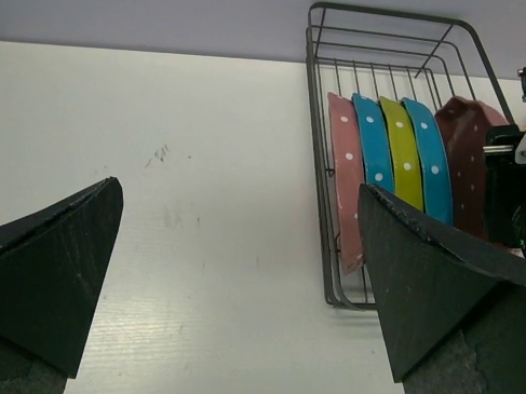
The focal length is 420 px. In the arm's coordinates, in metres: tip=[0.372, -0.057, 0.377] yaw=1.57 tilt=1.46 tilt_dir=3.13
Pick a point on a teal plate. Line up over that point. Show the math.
Teal plate: at (428, 138)
Going straight down, the gripper lands at: (198, 338)
Offset right in the image ≈ 0.195 m
Offset up in the image ≈ 0.155 m
Image right, in the arm's axes = (cos(yaw), sin(yaw)) = (cos(1.57), sin(1.57)) = (0.001, 1.000)
Image up, in the arm's axes = (-sin(yaw), cos(yaw)) = (-1.000, 0.001)
Move = offset right · image right + offset up · image up = 0.195 · (0.001, 1.000) + 0.155 · (-1.000, 0.001) = (-0.155, 0.195) m
New position = tip + move = (0.372, -0.057) + (-0.155, 0.195) = (0.217, 0.138) m
Length of the move = √((-0.155)² + 0.195²) = 0.249 m
Lined up to begin with (within 0.02 m)? 0.249 ≥ 0.02, so no
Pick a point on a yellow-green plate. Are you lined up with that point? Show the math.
Yellow-green plate: at (400, 130)
Going straight down, the gripper lands at: (198, 338)
Offset right in the image ≈ 0.168 m
Offset up in the image ≈ 0.161 m
Image right, in the arm's axes = (cos(yaw), sin(yaw)) = (cos(1.57), sin(1.57)) = (0.001, 1.000)
Image up, in the arm's axes = (-sin(yaw), cos(yaw)) = (-1.000, 0.001)
Move = offset right · image right + offset up · image up = 0.168 · (0.001, 1.000) + 0.161 · (-1.000, 0.001) = (-0.161, 0.168) m
New position = tip + move = (0.372, -0.057) + (-0.161, 0.168) = (0.211, 0.111) m
Length of the move = √((-0.161)² + 0.168²) = 0.233 m
Lined up (within 0.02 m)? 0.233 ≥ 0.02, so no
